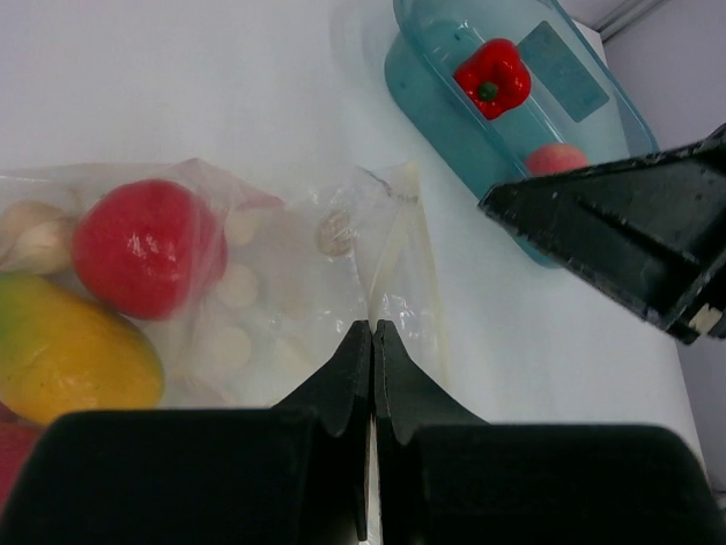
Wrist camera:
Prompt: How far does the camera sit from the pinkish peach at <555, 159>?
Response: 461 millimetres

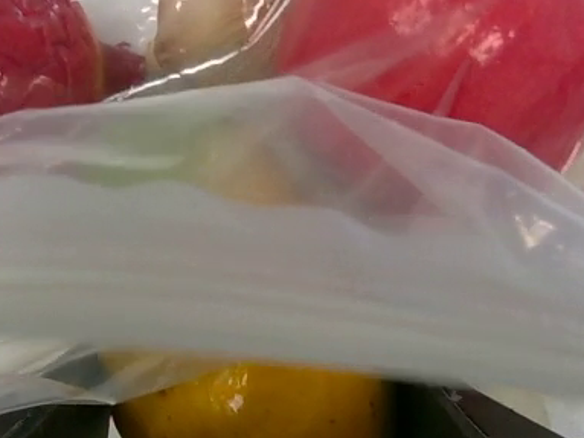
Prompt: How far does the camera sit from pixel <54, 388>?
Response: 105 millimetres

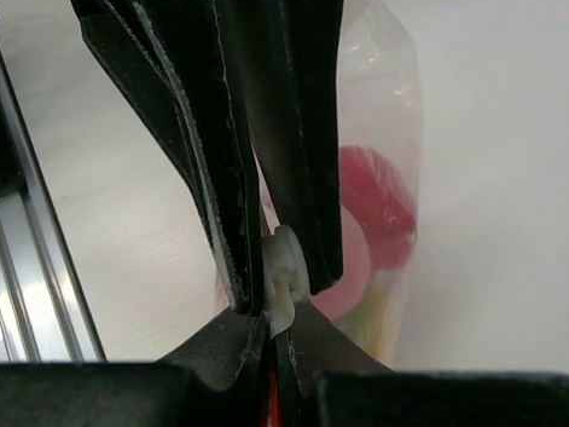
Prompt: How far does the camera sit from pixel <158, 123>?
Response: 102 millimetres

